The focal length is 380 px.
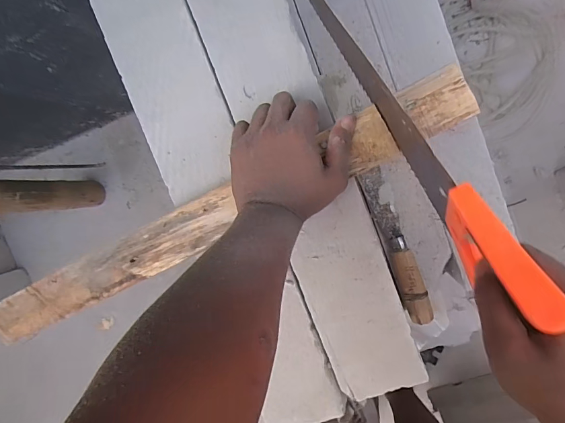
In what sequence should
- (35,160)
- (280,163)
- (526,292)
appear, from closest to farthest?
(526,292) < (280,163) < (35,160)

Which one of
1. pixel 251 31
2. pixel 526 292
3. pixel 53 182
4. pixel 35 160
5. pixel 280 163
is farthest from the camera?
pixel 35 160

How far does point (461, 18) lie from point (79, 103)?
2.967ft

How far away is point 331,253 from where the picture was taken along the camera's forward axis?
1.364 ft

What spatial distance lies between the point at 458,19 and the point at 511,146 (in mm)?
338

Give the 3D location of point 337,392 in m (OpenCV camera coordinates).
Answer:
(0.065, 0.211, 0.437)

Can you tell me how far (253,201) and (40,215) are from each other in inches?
42.02

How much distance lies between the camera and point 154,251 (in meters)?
0.408

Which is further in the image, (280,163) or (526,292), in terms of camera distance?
(280,163)

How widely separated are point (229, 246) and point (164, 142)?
20.0 centimetres

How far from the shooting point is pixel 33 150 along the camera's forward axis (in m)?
0.990

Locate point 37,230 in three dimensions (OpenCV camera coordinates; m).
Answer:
(-0.724, 0.057, 1.148)

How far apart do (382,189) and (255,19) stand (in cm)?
31.3

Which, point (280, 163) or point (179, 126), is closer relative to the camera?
point (280, 163)

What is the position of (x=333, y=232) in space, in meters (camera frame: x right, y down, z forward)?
(0.057, 0.023, 0.412)

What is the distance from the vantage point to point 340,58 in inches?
22.41

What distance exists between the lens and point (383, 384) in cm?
42.5

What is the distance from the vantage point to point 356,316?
16.52 inches

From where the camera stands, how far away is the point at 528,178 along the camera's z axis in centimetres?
92.8

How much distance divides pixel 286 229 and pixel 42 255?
3.693 ft

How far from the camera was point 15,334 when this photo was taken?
434mm

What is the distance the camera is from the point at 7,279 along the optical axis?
105.7 centimetres

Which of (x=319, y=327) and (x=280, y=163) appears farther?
(x=319, y=327)
